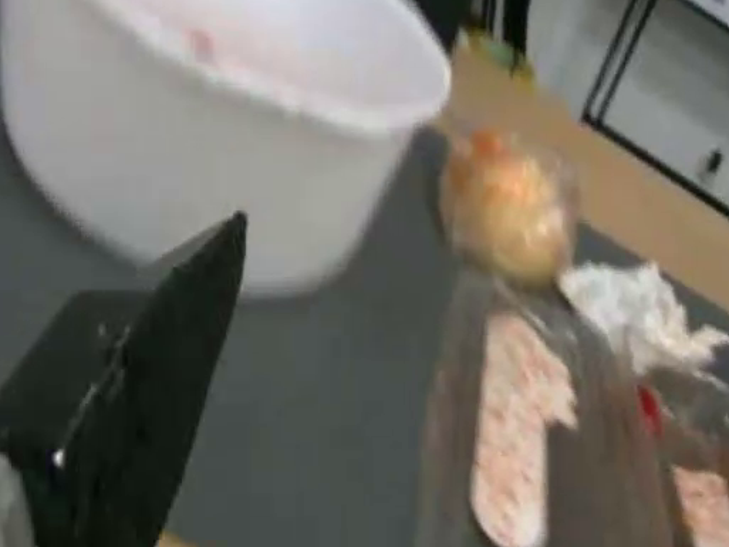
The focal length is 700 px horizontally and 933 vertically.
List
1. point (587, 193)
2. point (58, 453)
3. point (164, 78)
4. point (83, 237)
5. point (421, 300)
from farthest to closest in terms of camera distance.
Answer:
point (587, 193), point (421, 300), point (83, 237), point (164, 78), point (58, 453)

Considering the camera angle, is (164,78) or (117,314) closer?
(117,314)

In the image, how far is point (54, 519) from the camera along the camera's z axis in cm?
7.7

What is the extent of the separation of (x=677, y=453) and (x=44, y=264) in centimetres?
34.4

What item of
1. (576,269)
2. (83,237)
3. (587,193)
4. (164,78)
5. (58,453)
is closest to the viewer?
(58,453)

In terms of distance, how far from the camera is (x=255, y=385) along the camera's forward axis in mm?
303

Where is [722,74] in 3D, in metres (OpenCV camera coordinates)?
(1.568, -0.655, 2.827)

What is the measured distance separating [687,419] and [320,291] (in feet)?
0.815

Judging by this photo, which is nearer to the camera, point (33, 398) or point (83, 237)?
point (33, 398)

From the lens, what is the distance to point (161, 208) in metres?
0.298

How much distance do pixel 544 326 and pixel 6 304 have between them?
292 mm

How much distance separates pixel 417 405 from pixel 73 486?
0.264m

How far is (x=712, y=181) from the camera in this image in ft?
9.848

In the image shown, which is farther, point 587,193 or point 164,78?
point 587,193

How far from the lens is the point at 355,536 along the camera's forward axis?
0.893 ft

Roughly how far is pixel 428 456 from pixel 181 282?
226 mm

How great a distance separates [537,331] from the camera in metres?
0.421

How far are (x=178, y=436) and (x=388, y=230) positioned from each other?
331 millimetres

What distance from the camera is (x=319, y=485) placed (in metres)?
0.282

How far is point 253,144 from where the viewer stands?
0.915ft

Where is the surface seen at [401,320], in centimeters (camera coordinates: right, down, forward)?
(2.1, 1.9, 37.5)

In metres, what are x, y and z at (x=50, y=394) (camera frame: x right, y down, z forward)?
(-0.036, 0.010, 0.084)

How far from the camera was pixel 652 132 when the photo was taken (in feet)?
9.806
